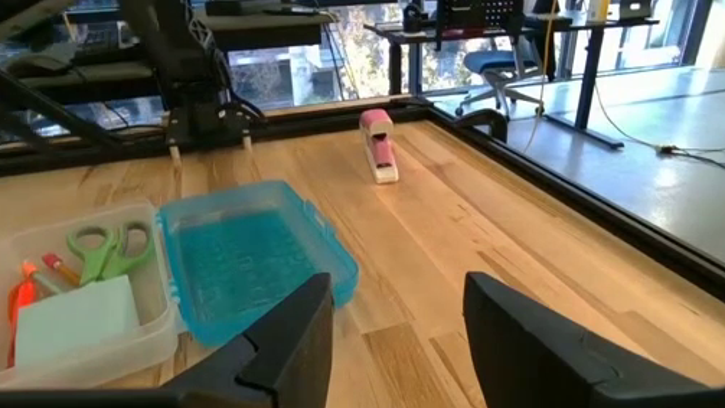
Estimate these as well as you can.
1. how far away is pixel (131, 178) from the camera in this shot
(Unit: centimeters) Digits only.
62.6
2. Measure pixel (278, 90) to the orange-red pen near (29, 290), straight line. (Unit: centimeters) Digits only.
298.5
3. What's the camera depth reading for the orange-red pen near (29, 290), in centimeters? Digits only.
38.9
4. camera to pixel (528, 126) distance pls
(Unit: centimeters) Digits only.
347.5
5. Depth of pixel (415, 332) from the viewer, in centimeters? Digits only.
34.5
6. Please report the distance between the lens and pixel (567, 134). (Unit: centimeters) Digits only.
327.7
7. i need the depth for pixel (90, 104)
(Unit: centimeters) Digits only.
98.1
